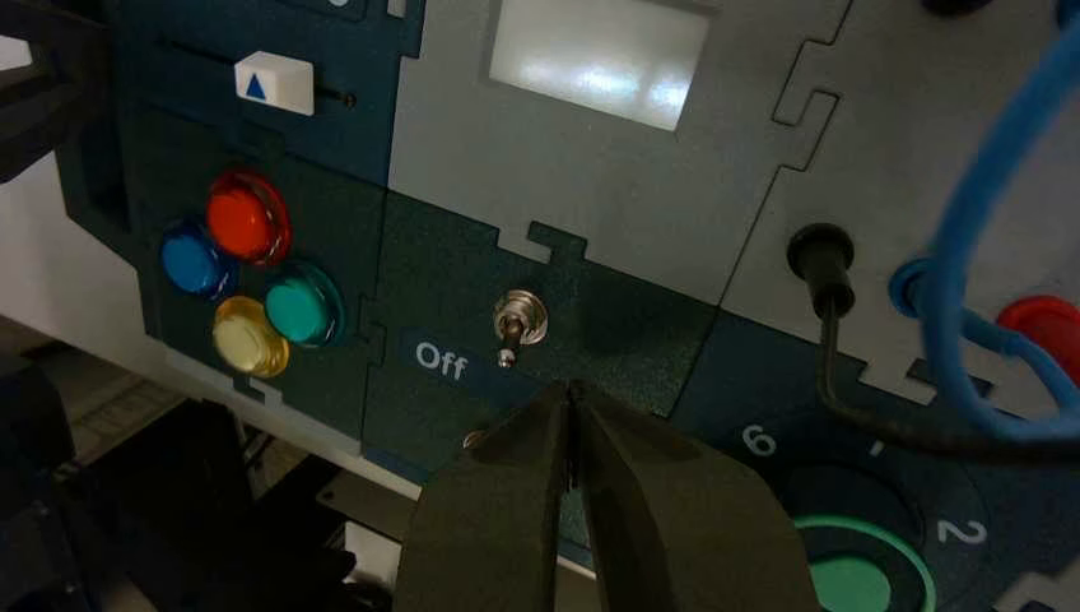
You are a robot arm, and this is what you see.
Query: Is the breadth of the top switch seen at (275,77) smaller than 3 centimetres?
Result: Yes.
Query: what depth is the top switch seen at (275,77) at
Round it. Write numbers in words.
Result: Fifteen centimetres.
